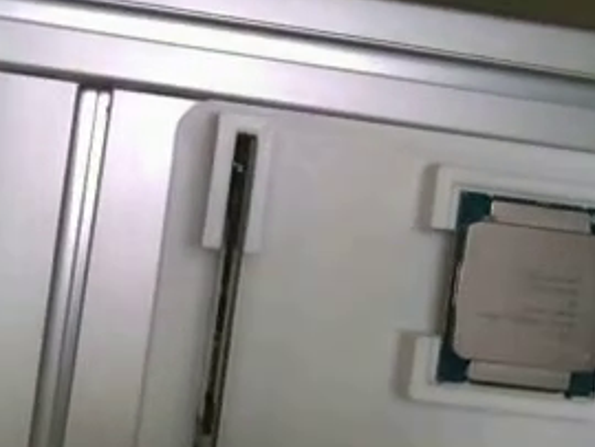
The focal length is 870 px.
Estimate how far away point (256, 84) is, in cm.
24.6
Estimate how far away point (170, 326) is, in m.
0.241
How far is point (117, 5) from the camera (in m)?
0.246
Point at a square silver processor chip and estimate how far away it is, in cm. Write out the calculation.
Location: (532, 285)
Opposite edges: (523, 366), (540, 228)
Size in pixels = sqrt((540 - 523)**2 + (366 - 228)**2) = 139 px
Actual size ~ 3.7 cm
Depth = focal length * actual size / size in pixels = 870 * 3.7 / 139 = 23.2 cm
